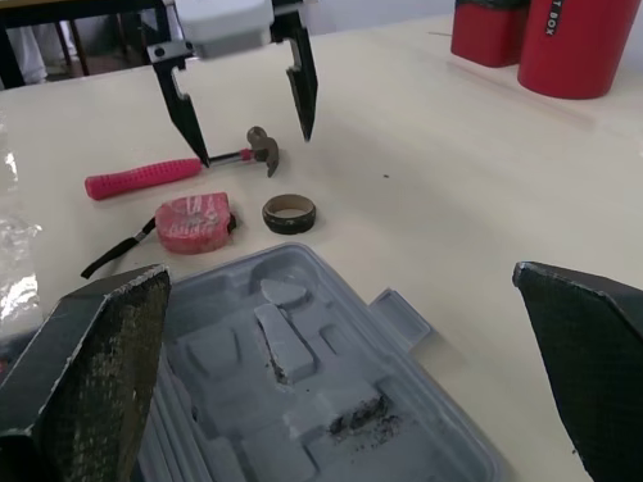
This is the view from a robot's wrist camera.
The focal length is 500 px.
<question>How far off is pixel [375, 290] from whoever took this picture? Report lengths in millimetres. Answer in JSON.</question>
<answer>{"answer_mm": 327}</answer>
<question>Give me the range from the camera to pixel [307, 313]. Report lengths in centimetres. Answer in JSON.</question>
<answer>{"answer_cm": 30.2}</answer>
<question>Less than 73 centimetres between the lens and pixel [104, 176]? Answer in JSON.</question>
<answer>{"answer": true}</answer>
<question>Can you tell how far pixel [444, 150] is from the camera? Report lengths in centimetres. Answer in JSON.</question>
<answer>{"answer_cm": 48.7}</answer>
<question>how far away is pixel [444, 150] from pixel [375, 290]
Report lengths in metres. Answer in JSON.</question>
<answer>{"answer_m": 0.216}</answer>
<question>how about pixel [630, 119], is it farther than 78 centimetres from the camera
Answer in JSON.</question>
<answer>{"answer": false}</answer>
